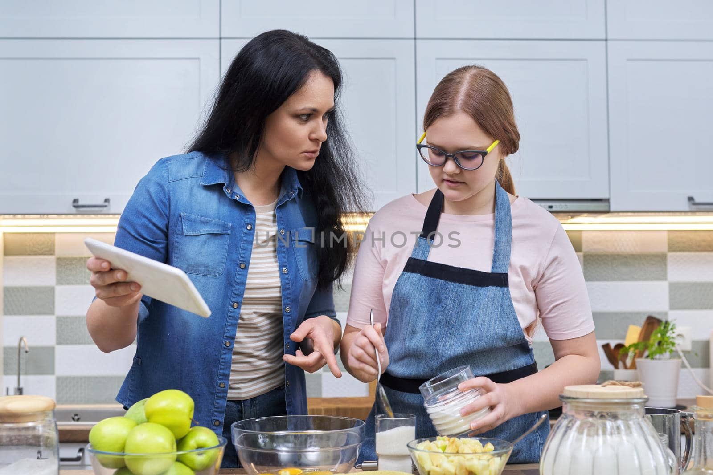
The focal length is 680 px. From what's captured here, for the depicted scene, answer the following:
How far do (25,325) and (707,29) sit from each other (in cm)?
279

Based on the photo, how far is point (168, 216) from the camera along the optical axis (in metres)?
1.35

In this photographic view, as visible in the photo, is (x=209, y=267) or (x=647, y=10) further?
(x=647, y=10)

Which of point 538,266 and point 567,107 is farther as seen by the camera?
point 567,107

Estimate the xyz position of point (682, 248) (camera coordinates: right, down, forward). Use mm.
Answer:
(1334, 44, 2762)

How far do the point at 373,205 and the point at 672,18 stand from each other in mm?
1279

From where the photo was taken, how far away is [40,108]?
2312 mm

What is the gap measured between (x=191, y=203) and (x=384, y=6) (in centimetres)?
133

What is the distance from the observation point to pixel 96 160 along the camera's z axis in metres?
2.32

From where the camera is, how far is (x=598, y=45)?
2.41 m

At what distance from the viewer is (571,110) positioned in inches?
94.7

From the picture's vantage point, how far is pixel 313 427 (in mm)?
1048

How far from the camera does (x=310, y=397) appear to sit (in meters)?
2.66

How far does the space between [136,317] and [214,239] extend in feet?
0.75

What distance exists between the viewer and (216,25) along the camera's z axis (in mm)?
2336

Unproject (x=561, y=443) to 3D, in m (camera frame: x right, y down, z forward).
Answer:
(0.25, 0.25, 0.81)

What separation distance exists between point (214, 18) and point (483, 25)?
94 centimetres

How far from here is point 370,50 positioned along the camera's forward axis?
93.6 inches

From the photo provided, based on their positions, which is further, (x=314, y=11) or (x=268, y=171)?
(x=314, y=11)

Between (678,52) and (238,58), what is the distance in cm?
179

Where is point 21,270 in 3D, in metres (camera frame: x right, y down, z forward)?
(-1.31, 0.13, 2.64)
